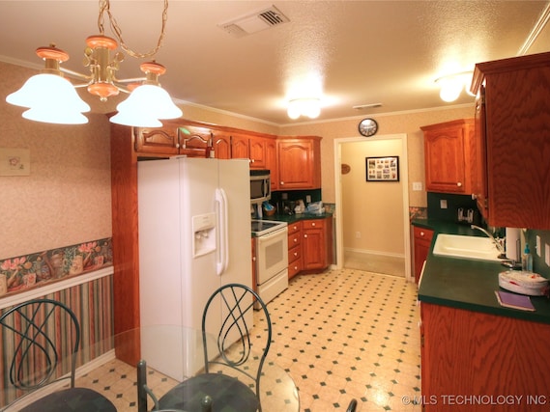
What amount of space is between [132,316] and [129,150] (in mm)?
1385

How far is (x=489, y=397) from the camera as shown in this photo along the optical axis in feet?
5.20

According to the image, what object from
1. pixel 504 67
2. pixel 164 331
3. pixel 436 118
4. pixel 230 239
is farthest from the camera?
pixel 436 118

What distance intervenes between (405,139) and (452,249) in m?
1.93

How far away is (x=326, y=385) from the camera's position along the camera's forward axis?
2245 mm

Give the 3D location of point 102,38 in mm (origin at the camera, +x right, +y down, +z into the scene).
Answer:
(-565, -551, 983)

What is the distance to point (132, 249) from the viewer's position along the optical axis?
2.47m

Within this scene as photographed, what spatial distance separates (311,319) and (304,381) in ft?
3.20

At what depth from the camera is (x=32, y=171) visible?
83.2 inches

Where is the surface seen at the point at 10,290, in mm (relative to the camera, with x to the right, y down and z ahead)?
(-1801, 578, 2024)

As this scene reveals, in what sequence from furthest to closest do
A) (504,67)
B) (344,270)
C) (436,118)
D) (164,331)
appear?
1. (344,270)
2. (436,118)
3. (164,331)
4. (504,67)

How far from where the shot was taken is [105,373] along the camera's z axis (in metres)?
2.29

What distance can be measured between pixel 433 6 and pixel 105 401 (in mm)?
2571

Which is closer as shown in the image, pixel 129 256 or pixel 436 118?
pixel 129 256

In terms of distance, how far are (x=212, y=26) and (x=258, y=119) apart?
291 cm

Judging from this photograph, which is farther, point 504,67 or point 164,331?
point 164,331

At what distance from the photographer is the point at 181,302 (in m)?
2.32

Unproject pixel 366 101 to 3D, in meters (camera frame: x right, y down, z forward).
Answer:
(1.09, -1.24, 3.64)

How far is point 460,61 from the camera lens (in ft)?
7.77

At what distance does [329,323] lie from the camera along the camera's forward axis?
3.14 meters

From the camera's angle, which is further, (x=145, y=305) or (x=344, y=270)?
(x=344, y=270)

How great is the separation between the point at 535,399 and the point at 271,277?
2.57 m

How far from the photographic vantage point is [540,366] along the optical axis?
4.89 feet
